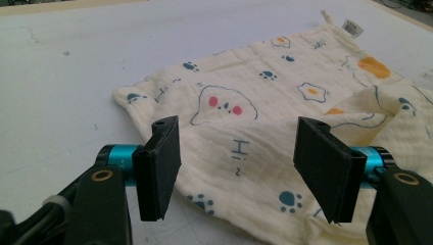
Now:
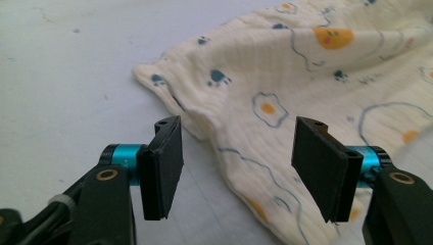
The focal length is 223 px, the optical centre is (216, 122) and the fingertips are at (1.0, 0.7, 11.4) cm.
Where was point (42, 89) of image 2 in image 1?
[27, 117]
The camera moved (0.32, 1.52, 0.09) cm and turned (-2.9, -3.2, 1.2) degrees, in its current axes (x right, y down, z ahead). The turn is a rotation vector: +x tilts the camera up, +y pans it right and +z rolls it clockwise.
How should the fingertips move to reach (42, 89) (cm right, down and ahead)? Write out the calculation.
Match in image 1: (27, 117)
Lens distortion: small
Corrected for the turn = (27, 117) rotated by (2.9, 3.2, -1.2) degrees = (47, 110)
Disparity in y = 110 − 89 = 21 px
Pixels from centre = 110 − 122 = -12 px
Depth = (focal length × move down − pixels from centre × move ahead) / disparity = (223 × 1.52 − (-12) × 0.09) / 21 = (338.96 − (-1.08)) / 21 = 340.04 / 21 = 16.2 cm
Right of the camera ≈ -12.8 cm
Down from the camera ≈ -2.5 cm
Offset = (right, down, depth) − fingertips = (-12.8, -2.5, 16.2) − (1.0, 0.7, 11.4) = (-13.8, -3.2, 4.8) cm
Would the fingertips close on that exact spot? no
